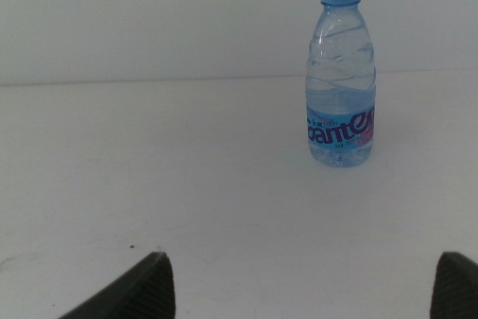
Is the bottle leftward or rightward of the gripper? Answer: For the bottle, it's right.
What forward advance puts the fingertips level with the bottle? (Unit: centimetres) Answer: 26.4 centimetres ahead.
